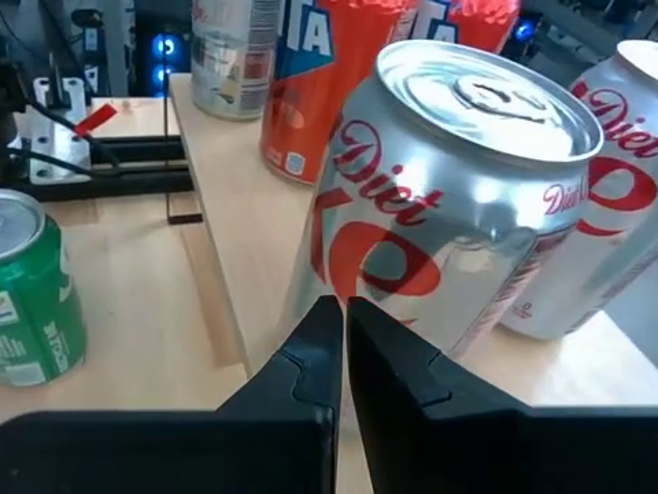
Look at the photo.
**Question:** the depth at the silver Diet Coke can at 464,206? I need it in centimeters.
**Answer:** 9.6 cm

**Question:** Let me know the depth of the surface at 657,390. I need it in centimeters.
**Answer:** 21.4 cm

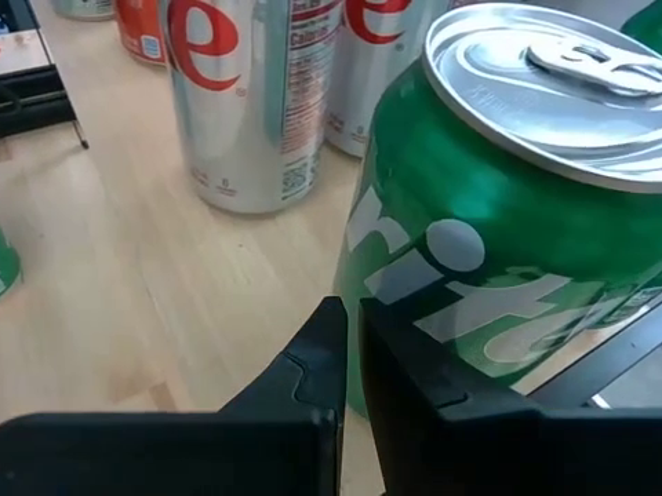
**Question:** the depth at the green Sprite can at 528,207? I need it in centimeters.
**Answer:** 7.4 cm

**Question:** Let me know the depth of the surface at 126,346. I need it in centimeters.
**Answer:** 31.3 cm

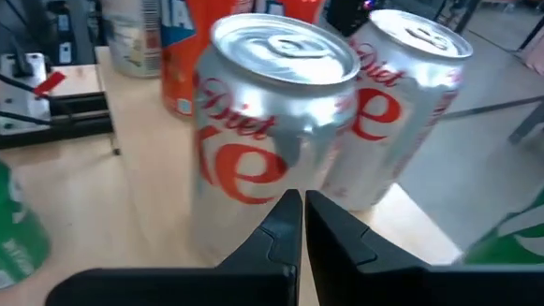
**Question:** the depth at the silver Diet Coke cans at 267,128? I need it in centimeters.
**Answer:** 10.9 cm

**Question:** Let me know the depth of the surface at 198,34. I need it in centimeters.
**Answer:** 20.2 cm

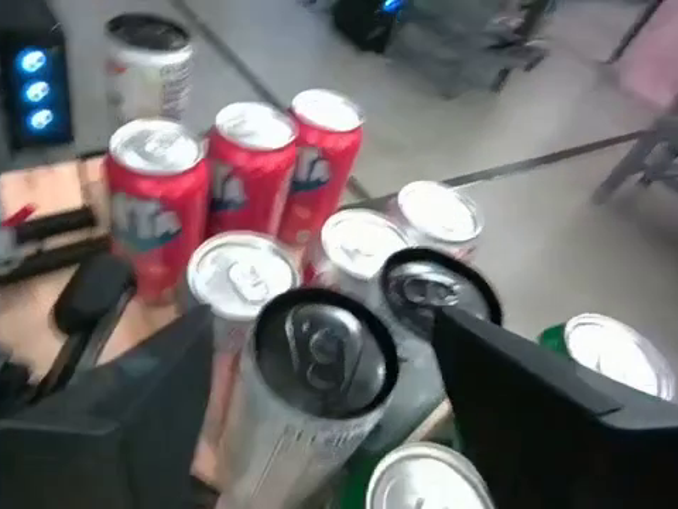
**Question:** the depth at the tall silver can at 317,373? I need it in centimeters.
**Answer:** 15.4 cm

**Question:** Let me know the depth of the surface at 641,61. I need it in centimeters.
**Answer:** 395.4 cm

